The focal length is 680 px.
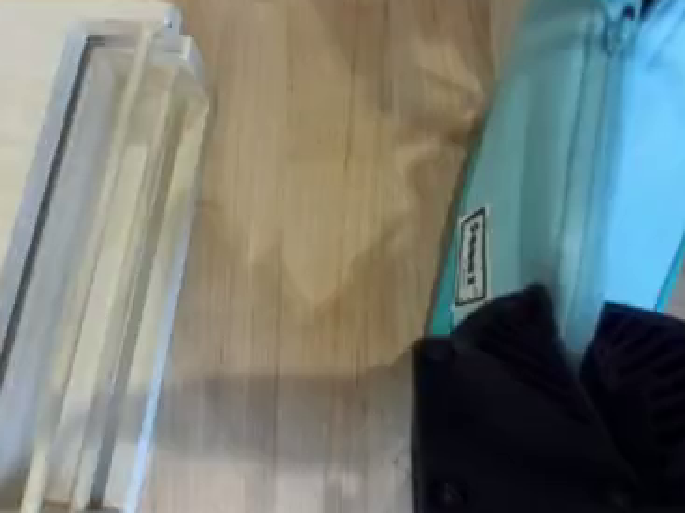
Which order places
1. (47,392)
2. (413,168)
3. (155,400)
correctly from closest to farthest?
(47,392) < (155,400) < (413,168)

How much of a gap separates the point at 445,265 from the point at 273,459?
0.331ft

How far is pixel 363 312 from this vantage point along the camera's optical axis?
10.76 inches

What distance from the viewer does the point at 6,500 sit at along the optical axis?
22.2 cm

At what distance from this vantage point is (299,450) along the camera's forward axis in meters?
0.259

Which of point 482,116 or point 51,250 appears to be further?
point 482,116

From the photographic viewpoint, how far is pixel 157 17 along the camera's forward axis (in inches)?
9.61

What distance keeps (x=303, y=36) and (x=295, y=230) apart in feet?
0.302

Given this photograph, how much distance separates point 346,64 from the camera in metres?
0.306

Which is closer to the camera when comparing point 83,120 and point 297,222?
point 83,120

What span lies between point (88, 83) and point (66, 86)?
0.013 meters

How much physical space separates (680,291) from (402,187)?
0.123 meters

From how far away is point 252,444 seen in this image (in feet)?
0.857

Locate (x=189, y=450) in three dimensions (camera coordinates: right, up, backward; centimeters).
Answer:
(-5.8, -7.4, -26.2)

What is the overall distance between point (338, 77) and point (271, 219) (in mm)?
72

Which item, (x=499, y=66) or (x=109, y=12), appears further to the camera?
(x=499, y=66)

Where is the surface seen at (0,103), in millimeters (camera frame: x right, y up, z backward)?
(-115, 52, -243)

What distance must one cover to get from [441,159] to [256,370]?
11.7cm

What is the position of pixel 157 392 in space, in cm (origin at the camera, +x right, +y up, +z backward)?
(-7.1, -5.3, -26.8)

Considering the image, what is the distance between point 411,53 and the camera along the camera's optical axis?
0.305 m

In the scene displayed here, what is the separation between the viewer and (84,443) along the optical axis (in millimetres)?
244

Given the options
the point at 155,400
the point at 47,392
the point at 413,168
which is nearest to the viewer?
the point at 47,392

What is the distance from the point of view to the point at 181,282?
28.1 cm
